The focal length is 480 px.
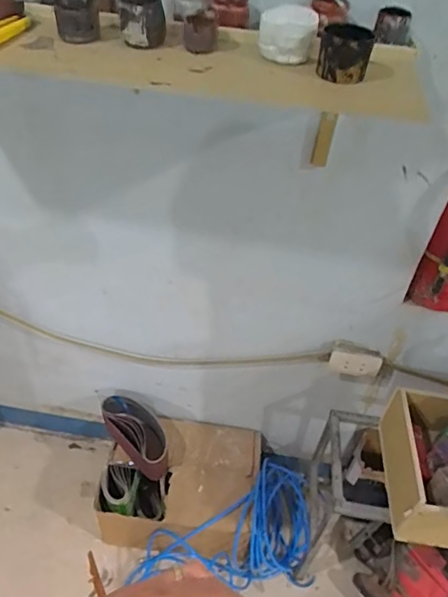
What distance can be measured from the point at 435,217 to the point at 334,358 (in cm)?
41.0

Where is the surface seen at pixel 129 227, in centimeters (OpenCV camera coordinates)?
(-20.8, -15.6, 104.8)

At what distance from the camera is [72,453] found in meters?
1.577

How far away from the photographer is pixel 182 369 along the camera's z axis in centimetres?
129.7

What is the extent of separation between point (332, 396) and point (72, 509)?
2.767 ft

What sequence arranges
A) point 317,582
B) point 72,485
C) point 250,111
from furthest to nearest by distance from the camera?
point 72,485 → point 317,582 → point 250,111

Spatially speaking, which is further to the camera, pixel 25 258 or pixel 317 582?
pixel 317 582

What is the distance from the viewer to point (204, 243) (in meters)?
1.041

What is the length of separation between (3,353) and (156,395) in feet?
1.505

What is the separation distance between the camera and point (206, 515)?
1.249 m

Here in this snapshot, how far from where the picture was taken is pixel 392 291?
1.057 metres

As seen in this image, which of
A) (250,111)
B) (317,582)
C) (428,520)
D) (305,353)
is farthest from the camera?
(317,582)

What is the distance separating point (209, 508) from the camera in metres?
1.264

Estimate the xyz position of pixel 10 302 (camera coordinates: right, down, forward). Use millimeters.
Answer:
(-562, 10, 1251)

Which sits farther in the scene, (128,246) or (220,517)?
(220,517)

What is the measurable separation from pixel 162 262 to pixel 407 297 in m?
0.559

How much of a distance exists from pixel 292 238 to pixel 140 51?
0.485m

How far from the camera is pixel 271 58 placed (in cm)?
62.7

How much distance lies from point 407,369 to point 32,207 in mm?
983

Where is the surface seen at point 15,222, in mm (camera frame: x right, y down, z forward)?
(-475, -174, 1084)

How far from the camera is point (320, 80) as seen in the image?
615 millimetres

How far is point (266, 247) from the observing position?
3.364ft

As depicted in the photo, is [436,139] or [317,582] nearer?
[436,139]
